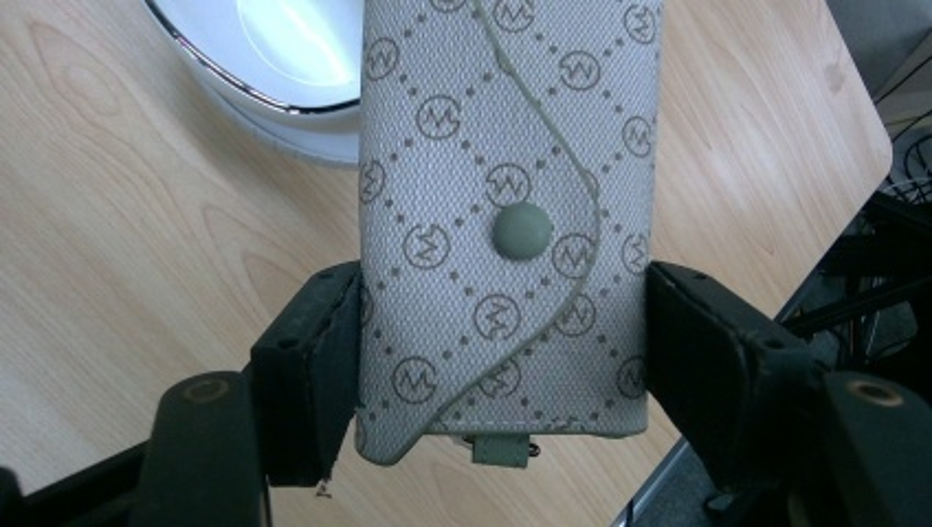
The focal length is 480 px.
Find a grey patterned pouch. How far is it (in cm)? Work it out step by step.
Pixel: (506, 209)
Opposite edges: (364, 229), (648, 233)
Apparent size = sqrt((648 - 364)^2 + (233 - 229)^2) = 284 px
Actual size ≈ 5.3 cm
Distance = focal length * actual size / apparent size = 480 * 5.3 / 284 = 9.0 cm
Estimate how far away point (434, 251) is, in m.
0.087
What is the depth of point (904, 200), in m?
1.034
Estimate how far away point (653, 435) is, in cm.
31.3
